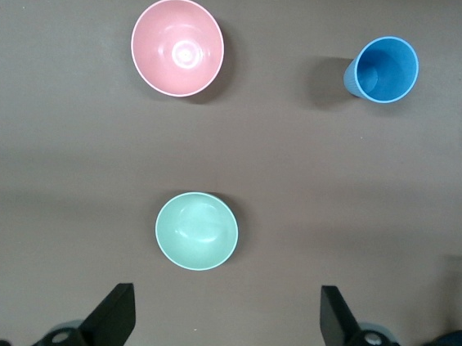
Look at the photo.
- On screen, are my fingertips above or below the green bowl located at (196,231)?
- below
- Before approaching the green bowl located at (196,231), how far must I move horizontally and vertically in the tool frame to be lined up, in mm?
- left 83 millimetres, then down 83 millimetres
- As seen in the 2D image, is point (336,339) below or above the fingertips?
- below
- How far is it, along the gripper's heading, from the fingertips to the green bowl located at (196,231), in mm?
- around 392 millimetres
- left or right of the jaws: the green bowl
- left
